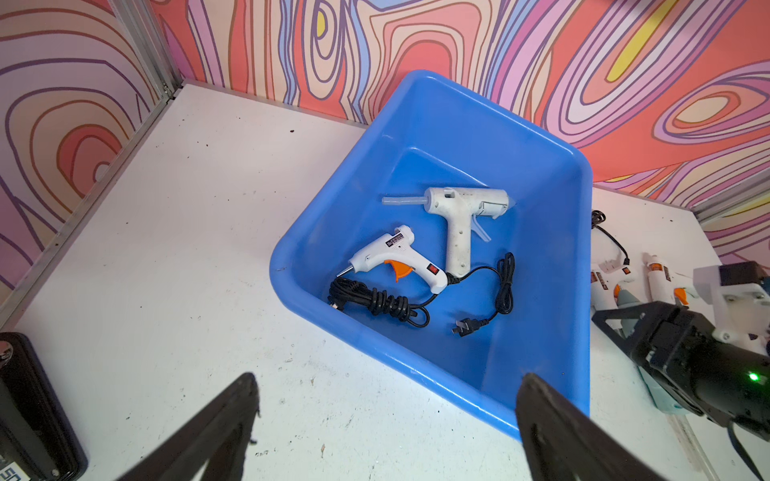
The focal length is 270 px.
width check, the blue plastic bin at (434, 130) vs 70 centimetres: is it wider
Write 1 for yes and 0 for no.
0
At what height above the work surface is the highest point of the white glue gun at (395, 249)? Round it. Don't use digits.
three centimetres
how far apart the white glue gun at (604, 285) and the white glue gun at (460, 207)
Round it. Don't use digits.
twenty-seven centimetres
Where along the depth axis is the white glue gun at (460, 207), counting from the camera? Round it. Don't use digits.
forty-three centimetres
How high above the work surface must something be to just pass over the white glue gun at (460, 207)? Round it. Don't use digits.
four centimetres
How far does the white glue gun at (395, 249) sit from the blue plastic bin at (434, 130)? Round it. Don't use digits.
twenty-three centimetres
